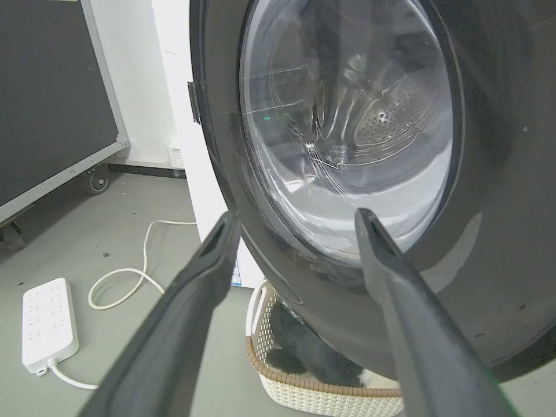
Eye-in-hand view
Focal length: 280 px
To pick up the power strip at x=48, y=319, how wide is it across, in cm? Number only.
11.2

